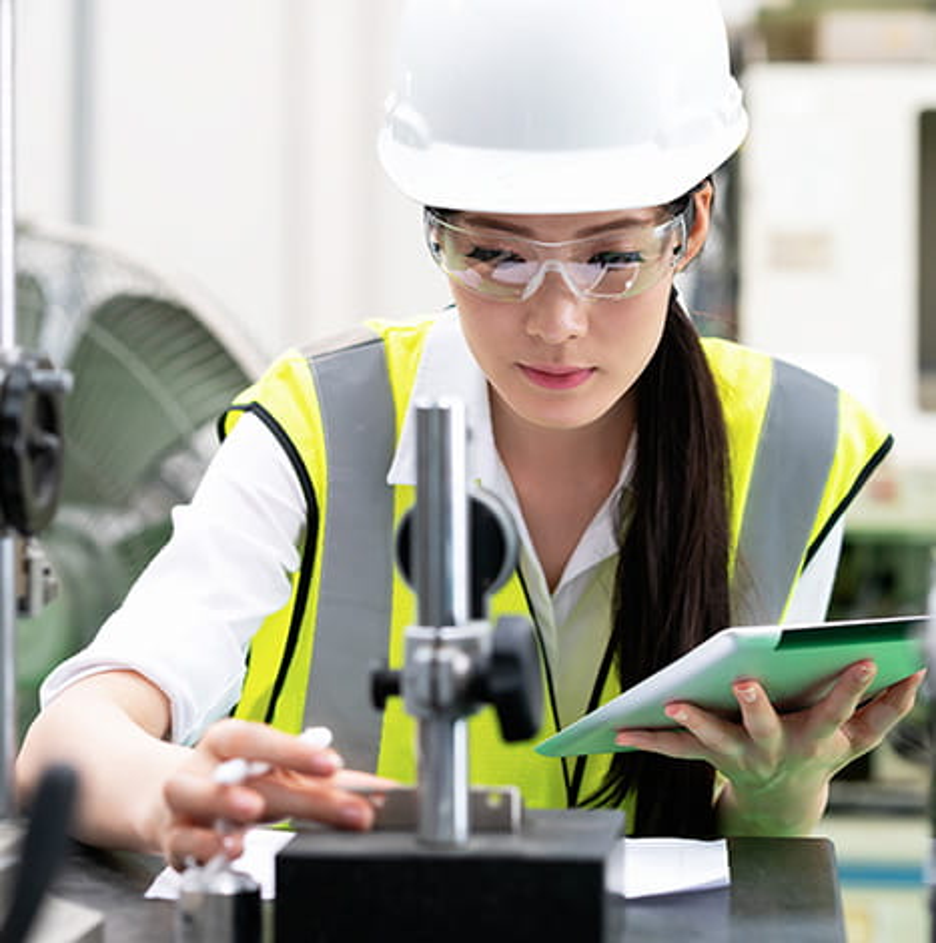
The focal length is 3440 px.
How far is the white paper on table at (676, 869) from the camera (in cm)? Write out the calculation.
Endpoints: (608, 868), (729, 868)
True span ≈ 6.8 cm
Apparent span = 729 − 608 = 121 px
Depth = focal length × true span / apparent span = 3440 × 6.8 / 121 = 193.3 cm
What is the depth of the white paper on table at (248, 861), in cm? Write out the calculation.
Endpoints: (145, 891), (274, 889)
True span ≈ 7.3 cm
Apparent span = √((274 − 145)² + (891 − 889)²) = 129 px
Depth = focal length × true span / apparent span = 3440 × 7.3 / 129 = 194.7 cm
